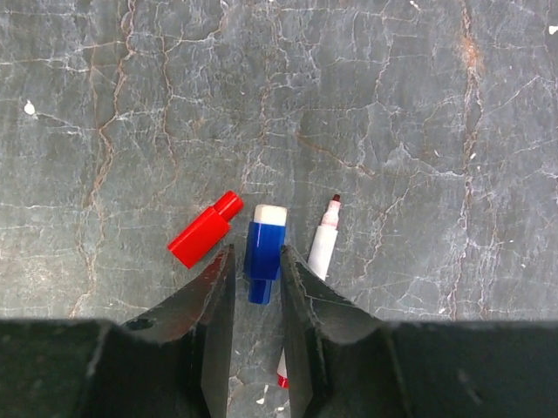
<question>Determine whether pixel [304, 205] is positioned at a distance of less than 400 mm from the camera. Yes or no?</question>
<answer>yes</answer>
<question>What's the distance from my viewpoint to pixel [554, 165]? Tell me briefly.</question>
<answer>210 mm, roughly.</answer>
<question>If you measured straight from pixel [527, 265] to pixel [126, 229] with a ruler, what would you get? Tell me briefly.</question>
<answer>Close to 203 mm.</answer>
<question>How far do you reckon pixel [304, 205] is from pixel [333, 65]? Tell me briefly.</question>
<answer>Best guess: 65 mm.</answer>
<question>Pixel [148, 369]: more than 100 mm from the lens or not? Yes or no?</question>
<answer>no</answer>
<question>depth from camera for pixel [336, 65]
Tell me briefly.</question>
<answer>Roughly 171 mm.</answer>
<question>From the camera, how far is pixel [527, 265]? Tell me briefly.</question>
<answer>Somewhere near 207 mm.</answer>
